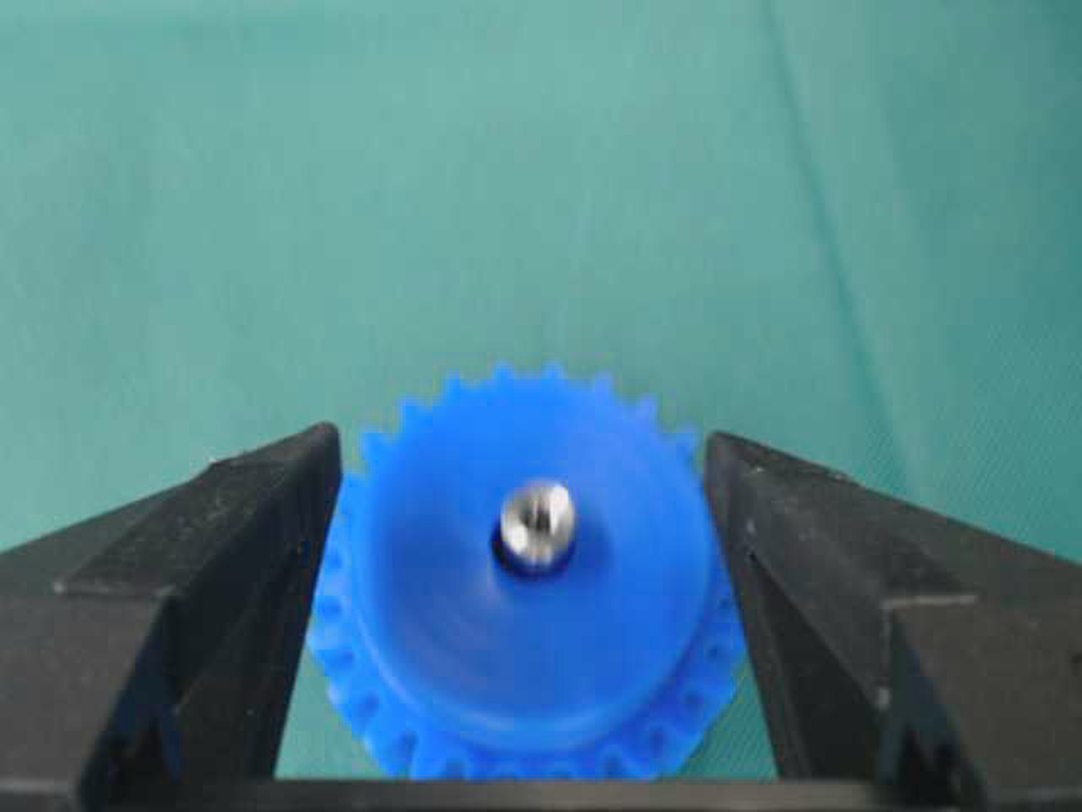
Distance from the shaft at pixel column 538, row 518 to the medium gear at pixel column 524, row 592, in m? 0.012 m.
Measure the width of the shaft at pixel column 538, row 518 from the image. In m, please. 0.012 m.
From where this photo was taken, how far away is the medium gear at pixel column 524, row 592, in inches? 6.9 in.
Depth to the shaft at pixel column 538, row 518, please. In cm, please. 17.5 cm.
